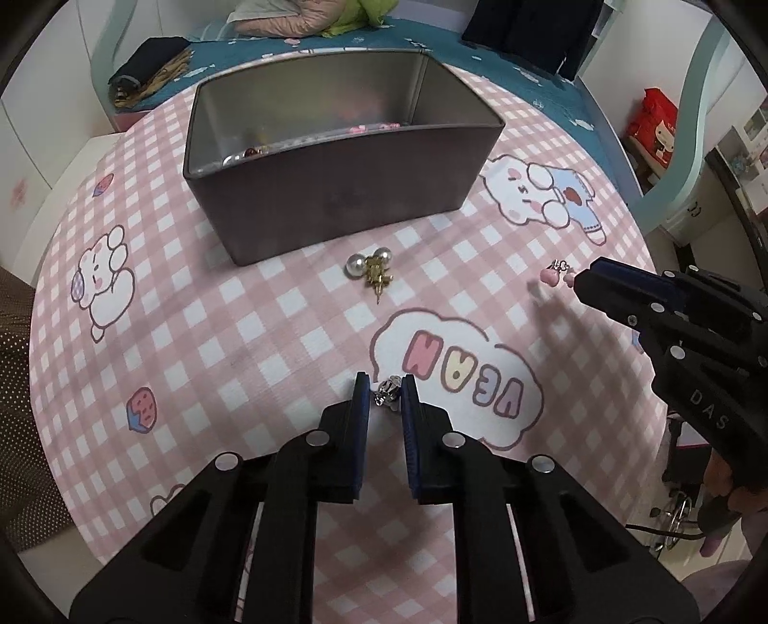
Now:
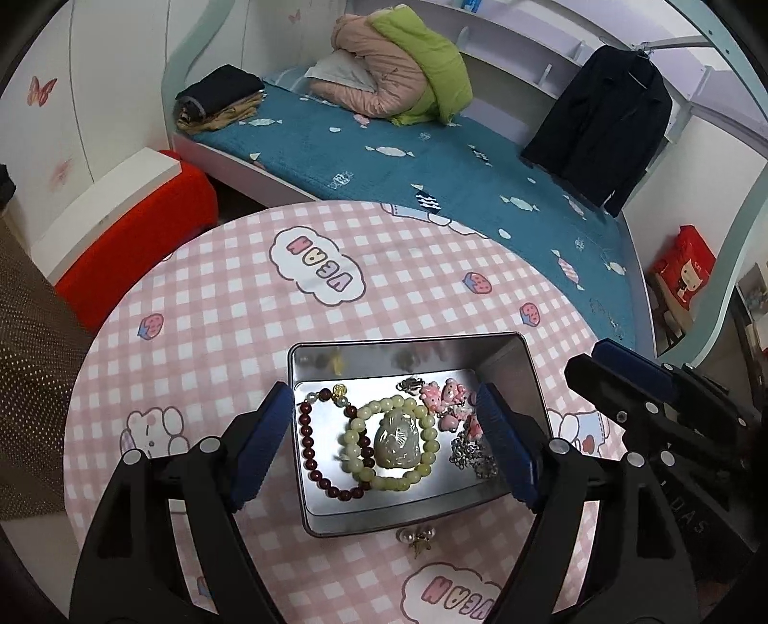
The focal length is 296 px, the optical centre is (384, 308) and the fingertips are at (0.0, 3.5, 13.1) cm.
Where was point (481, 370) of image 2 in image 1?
[412, 118]
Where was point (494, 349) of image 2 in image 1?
[408, 72]
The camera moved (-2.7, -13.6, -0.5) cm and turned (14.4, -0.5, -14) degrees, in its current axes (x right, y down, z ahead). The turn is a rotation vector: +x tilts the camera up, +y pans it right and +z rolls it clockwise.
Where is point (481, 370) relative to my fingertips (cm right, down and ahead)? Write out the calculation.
In image 1: (412, 118)
Lens distortion: too large to triangulate
Estimated depth ≈ 21.5 cm
Right of the camera ≈ 7.5 cm
Down from the camera ≈ 4.8 cm
From the fingertips = (right, down, depth) - fingertips = (7.5, 4.8, 21.5) - (0.0, 3.5, 13.1) = (7.5, 1.3, 8.4) cm
Between the fingers? no
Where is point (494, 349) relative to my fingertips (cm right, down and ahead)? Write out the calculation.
In image 1: (408, 72)
Lens distortion: too large to triangulate
Estimated depth ≈ 19.1 cm
Right of the camera ≈ 7.5 cm
Down from the camera ≈ 2.8 cm
From the fingertips = (right, down, depth) - fingertips = (7.5, 2.8, 19.1) - (0.0, 3.5, 13.1) = (7.5, -0.7, 6.0) cm
Between the fingers? no
